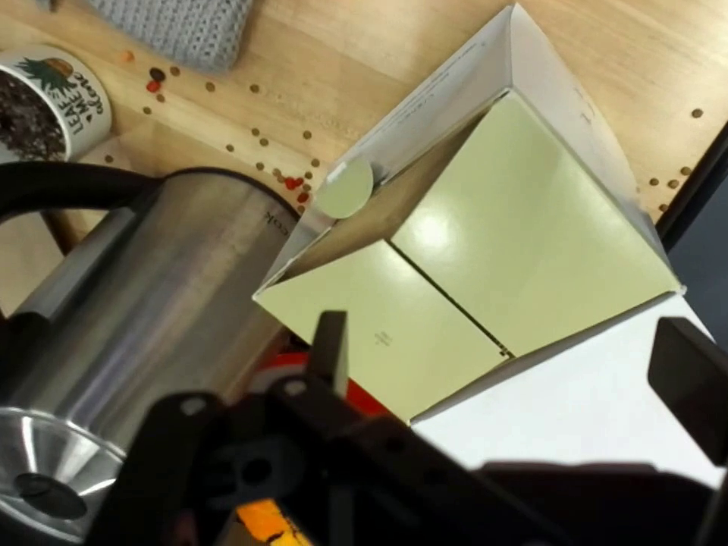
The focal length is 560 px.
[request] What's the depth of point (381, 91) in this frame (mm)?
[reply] 354 mm
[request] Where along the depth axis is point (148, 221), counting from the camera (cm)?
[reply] 37 cm
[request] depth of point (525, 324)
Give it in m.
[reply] 0.24 m
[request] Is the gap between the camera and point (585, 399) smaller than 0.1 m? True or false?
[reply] False
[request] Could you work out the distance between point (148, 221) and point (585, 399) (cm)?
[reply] 29 cm
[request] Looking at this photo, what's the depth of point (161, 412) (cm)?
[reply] 10 cm
